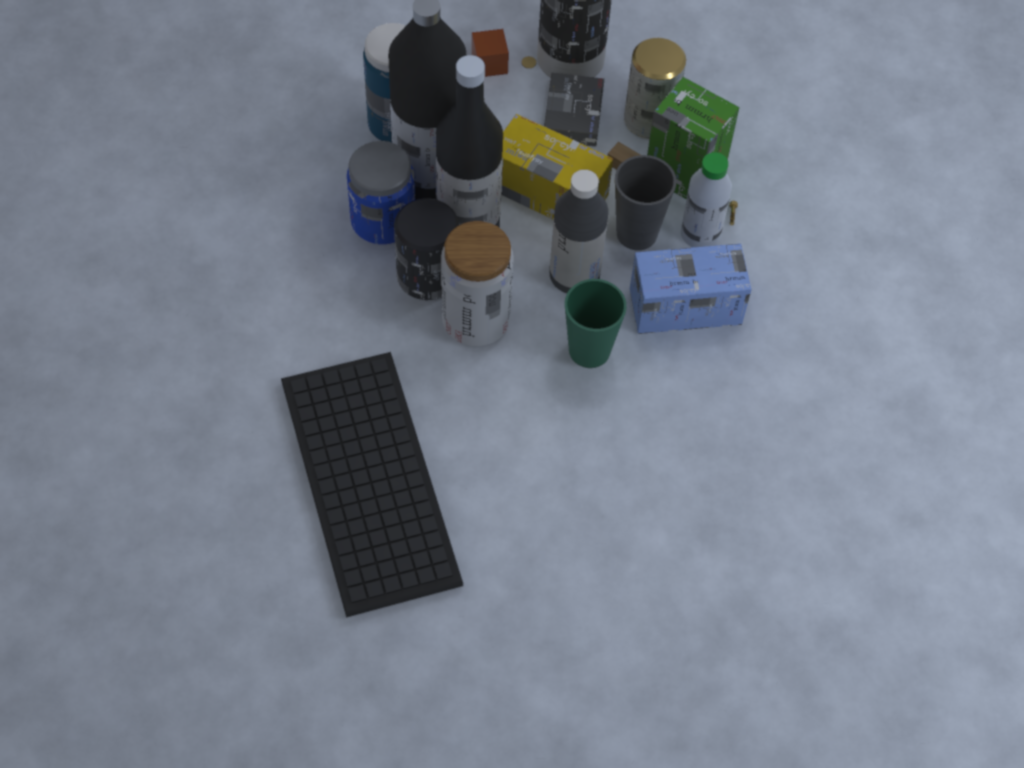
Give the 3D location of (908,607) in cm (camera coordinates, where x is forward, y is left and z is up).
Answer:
(187.8, -42.9, -24.2)

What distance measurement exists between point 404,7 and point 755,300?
2.044ft

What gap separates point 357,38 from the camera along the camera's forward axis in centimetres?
225.4

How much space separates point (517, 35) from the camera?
226.5 cm

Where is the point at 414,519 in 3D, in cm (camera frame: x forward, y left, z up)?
(189.7, 10.7, -14.8)

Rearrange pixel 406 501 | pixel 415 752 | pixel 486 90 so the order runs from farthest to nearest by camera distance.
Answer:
pixel 486 90 → pixel 406 501 → pixel 415 752

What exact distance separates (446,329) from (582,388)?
0.174 m

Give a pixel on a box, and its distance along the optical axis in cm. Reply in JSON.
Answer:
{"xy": [689, 288], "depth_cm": 198.3}

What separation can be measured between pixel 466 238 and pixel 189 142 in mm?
449

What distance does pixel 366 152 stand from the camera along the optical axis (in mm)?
2023

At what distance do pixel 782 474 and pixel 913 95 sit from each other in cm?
58.9

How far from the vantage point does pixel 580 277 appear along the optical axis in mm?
2034

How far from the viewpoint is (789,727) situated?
1.807m

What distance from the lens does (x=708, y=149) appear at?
2038 millimetres

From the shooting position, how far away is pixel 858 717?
181.4 centimetres

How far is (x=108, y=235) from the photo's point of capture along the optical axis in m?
2.089

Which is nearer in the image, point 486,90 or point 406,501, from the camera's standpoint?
point 406,501

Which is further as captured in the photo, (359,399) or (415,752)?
(359,399)
